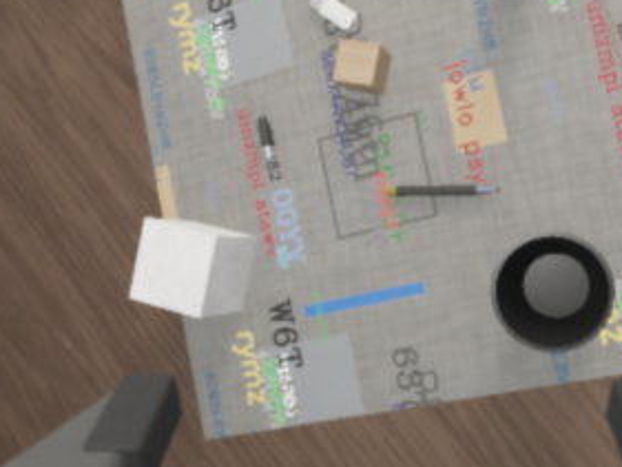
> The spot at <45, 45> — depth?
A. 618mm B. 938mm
A. 618mm
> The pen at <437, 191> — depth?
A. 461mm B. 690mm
A. 461mm
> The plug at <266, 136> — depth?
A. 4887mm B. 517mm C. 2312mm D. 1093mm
B. 517mm
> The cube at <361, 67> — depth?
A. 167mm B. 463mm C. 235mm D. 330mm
B. 463mm
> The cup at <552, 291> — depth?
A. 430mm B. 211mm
A. 430mm
